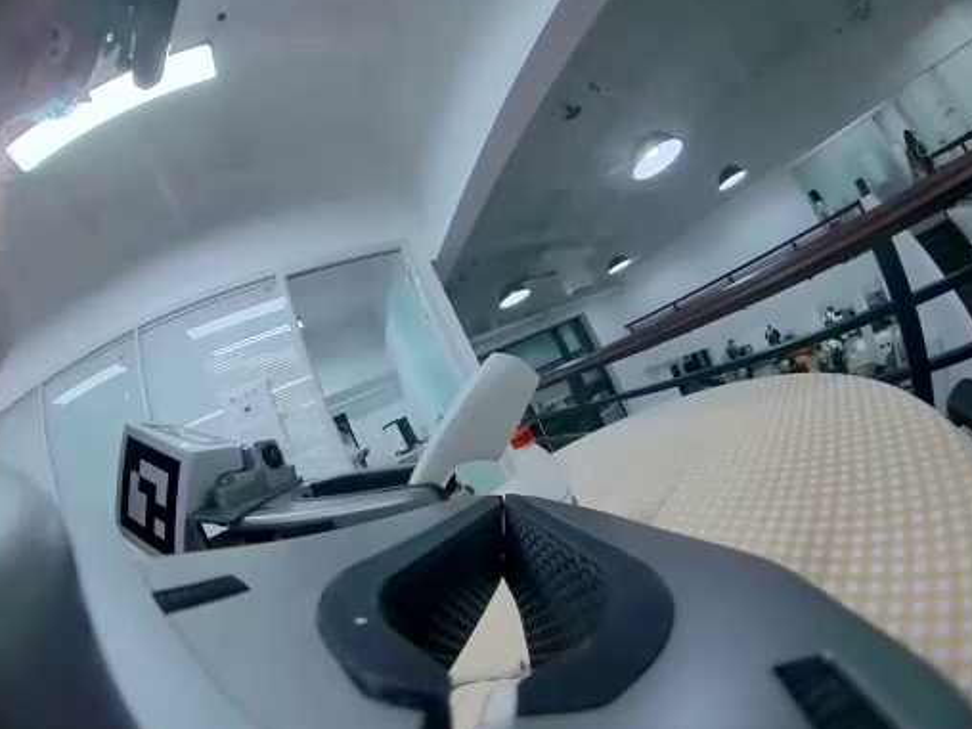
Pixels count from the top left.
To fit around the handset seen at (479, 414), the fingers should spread 3.3 centimeters.
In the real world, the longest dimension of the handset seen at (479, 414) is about 7.1 centimeters.
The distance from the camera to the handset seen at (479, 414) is 13.7 centimeters.
